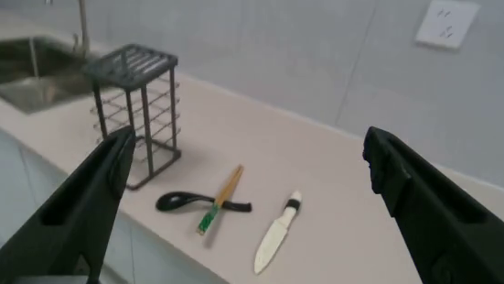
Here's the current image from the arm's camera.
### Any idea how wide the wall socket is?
Around 3.8 inches

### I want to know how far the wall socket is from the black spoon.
Around 26.9 inches

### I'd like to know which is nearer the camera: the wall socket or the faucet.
The wall socket

